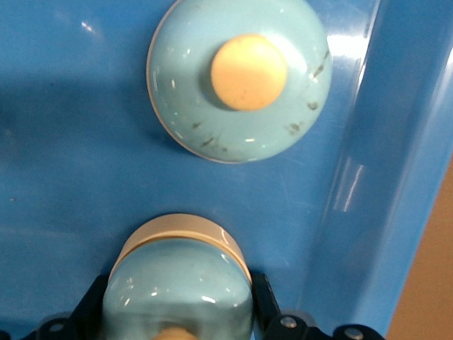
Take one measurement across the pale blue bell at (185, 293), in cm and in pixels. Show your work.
True size ≈ 5.4 cm
Edges: (104, 293), (251, 293)
Size in pixels = 251 − 104 = 147 px
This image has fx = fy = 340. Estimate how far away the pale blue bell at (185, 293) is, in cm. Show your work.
Depth = focal length × true size ÷ size in pixels = 340 × 5.4 ÷ 147 = 12.5 cm
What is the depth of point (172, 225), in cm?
13.6
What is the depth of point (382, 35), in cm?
12.4
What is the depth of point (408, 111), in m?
0.11
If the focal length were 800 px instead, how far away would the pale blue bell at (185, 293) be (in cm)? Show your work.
Depth = focal length × true size ÷ size in pixels = 800 × 5.4 ÷ 147 = 29.4 cm
